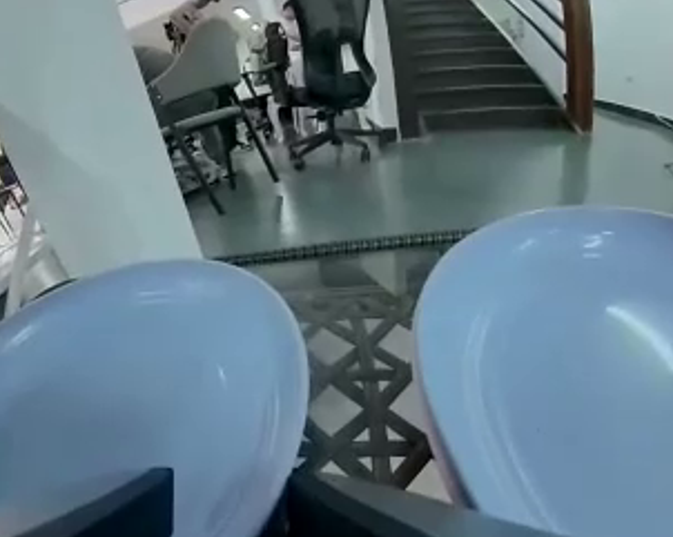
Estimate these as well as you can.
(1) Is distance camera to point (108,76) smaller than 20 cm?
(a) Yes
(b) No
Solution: (b)
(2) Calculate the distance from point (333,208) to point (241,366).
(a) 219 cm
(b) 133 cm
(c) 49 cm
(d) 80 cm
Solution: (b)
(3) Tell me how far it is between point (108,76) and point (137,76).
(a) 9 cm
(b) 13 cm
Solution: (a)
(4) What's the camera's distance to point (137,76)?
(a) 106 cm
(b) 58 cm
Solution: (b)
